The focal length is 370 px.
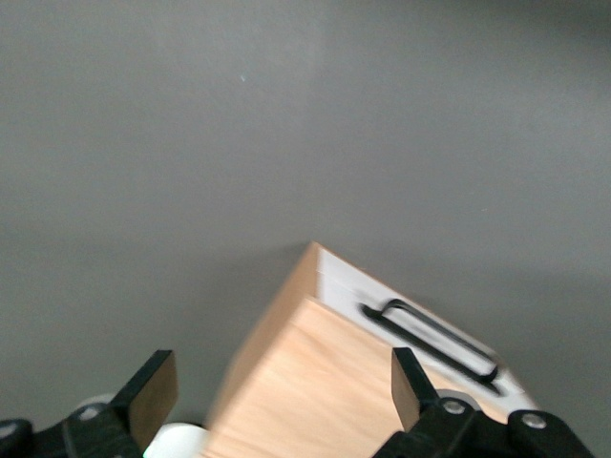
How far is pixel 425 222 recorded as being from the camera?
1.821ft

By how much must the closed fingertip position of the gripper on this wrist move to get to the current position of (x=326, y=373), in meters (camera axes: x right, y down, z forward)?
(0.030, 0.083, 0.219)

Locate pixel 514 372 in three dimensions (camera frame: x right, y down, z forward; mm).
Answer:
(345, 234, 615)

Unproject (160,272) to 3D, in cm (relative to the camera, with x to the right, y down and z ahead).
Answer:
(-23.7, 6.3, 59.3)

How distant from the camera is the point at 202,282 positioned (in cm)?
59.5

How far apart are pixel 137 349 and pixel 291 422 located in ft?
1.19

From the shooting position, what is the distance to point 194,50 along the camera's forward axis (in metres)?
0.50

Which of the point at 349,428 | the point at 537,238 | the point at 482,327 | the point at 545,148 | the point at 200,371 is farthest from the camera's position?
the point at 200,371

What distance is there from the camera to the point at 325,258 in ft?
1.70

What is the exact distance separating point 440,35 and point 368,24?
0.10m

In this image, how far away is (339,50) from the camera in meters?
0.50

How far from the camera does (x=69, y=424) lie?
101 millimetres

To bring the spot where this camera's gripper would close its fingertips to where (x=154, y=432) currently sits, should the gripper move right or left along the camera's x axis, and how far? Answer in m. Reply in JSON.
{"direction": "left", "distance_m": 0.045}

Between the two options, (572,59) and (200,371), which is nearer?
(572,59)

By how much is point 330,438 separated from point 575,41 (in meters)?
0.58

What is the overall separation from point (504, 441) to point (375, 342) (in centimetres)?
27.9

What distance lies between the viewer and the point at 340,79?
19.97 inches

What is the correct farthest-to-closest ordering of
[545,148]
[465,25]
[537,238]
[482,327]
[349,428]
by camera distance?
[482,327]
[537,238]
[545,148]
[465,25]
[349,428]

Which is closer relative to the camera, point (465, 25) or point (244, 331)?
point (465, 25)

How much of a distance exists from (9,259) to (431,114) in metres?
0.70

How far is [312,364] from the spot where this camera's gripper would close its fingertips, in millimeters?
229

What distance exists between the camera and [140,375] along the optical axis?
0.420ft

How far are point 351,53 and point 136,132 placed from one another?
325 mm

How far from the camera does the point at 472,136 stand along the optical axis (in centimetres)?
52.0

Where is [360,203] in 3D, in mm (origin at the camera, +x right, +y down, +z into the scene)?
(77, -44, 552)

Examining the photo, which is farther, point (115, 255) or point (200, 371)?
point (200, 371)

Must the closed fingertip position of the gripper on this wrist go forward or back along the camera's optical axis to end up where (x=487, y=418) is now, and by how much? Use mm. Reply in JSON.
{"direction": "back", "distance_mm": 58}
